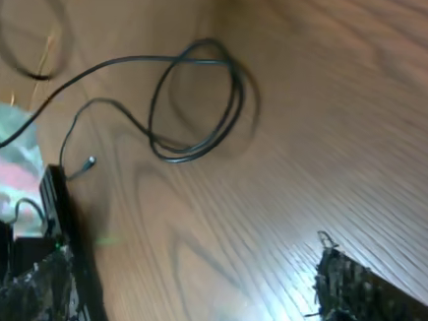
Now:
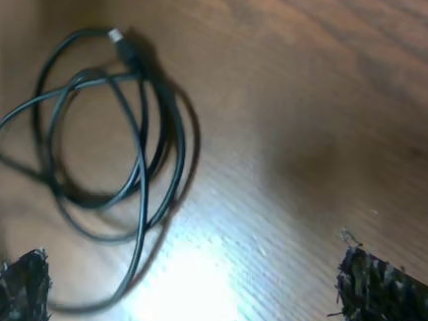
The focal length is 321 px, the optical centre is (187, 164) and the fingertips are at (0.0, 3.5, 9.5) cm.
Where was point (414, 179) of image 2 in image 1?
[404, 145]
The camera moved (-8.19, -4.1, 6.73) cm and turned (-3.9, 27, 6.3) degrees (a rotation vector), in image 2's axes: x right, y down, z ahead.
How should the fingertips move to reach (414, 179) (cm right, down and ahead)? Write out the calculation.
Same point in image 1: (404, 145)
Lens distortion: small
Without the rotation = (404, 145) rotated by (3.9, -27, -6.3) degrees = (224, 115)
Shift in x = 224 − 414 = -190 px
Pixels from centre = 224 − 187 = 37 px
Depth = (focal length × move right − pixels from centre × move ahead) / shift = (321 × (-8.19) − 37 × 6.73) / (-190) = (-2628.99 − 249.01) / (-190) = -2878 / (-190) = 15.1 cm
Right of the camera ≈ 10.8 cm
Down from the camera ≈ 0.7 cm
Offset = (right, down, depth) − fingertips = (10.8, 0.7, 15.1) − (0.0, 3.5, 9.5) = (10.8, -2.8, 5.6) cm
Between the fingers? no
